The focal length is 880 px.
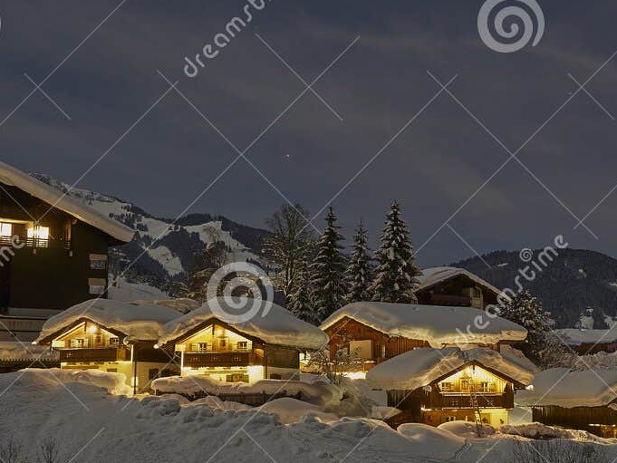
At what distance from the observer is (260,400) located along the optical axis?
41.2 m

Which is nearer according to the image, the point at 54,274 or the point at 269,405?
the point at 269,405

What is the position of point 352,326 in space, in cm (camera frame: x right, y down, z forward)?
(285, 591, 5506)

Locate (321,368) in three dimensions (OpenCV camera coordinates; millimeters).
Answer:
(851, 8212, 53530)

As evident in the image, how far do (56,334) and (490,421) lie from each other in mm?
22754

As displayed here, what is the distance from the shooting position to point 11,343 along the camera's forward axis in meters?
47.7

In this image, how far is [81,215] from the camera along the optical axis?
57.1 m

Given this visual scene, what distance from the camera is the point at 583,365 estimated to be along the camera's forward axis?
6196 centimetres

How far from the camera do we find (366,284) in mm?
63424

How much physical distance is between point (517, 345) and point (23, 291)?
114 ft

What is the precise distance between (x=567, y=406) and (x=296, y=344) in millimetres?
14074

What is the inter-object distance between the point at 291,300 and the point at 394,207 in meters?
10.6

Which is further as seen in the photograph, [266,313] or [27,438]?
[266,313]

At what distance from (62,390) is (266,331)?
1141 centimetres

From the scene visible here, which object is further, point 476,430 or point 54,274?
point 54,274

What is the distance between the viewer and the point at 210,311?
45246mm

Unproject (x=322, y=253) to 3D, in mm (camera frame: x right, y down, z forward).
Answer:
(1087, 1576, 64887)

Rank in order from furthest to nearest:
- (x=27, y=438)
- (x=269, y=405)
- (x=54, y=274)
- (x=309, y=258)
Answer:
1. (x=309, y=258)
2. (x=54, y=274)
3. (x=269, y=405)
4. (x=27, y=438)

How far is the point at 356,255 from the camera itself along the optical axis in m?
64.8

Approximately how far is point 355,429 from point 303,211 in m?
40.6

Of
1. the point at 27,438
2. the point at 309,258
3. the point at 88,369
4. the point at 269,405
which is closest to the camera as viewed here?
the point at 27,438

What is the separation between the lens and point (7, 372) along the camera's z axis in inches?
1650

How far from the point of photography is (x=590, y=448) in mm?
19441
